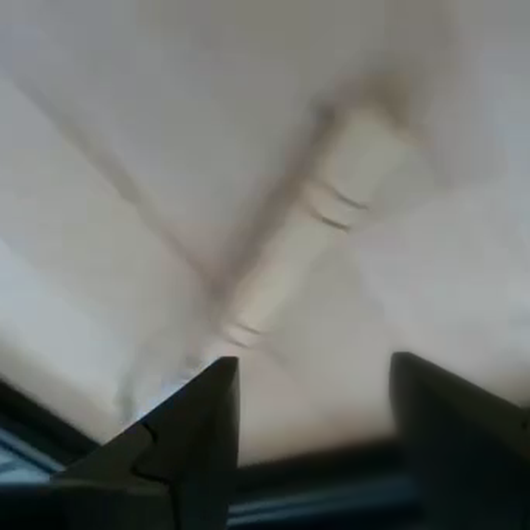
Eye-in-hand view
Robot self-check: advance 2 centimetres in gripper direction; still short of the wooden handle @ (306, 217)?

Yes.

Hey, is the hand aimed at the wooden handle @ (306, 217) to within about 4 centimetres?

Yes.

